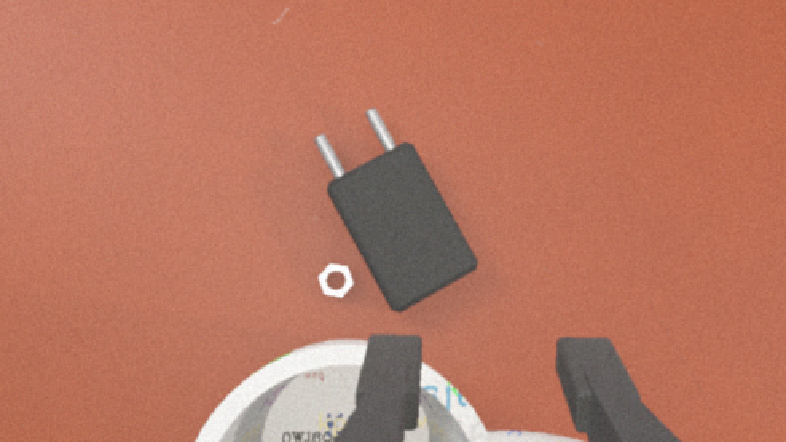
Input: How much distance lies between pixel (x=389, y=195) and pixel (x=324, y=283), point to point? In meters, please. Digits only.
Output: 0.036
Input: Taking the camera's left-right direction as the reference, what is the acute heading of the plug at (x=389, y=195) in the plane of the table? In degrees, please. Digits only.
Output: 61
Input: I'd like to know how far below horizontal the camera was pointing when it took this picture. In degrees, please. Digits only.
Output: 84
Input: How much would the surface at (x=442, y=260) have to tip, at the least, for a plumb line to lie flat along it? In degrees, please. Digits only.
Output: 90
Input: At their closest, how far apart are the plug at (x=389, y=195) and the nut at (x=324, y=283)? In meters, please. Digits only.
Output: 0.006
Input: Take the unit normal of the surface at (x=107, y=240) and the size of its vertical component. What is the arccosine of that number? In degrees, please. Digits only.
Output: 0
